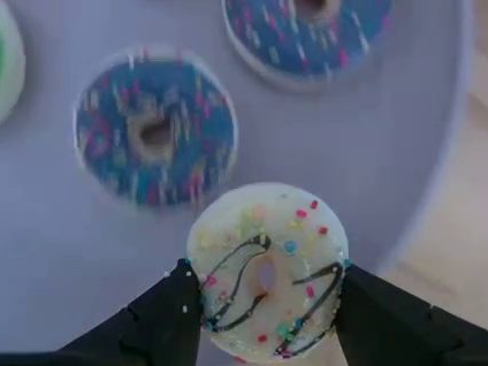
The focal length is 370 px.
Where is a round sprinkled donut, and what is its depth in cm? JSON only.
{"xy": [299, 38], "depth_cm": 11.1}
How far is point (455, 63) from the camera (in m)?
0.109
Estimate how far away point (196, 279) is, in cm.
9.4
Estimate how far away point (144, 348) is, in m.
0.060
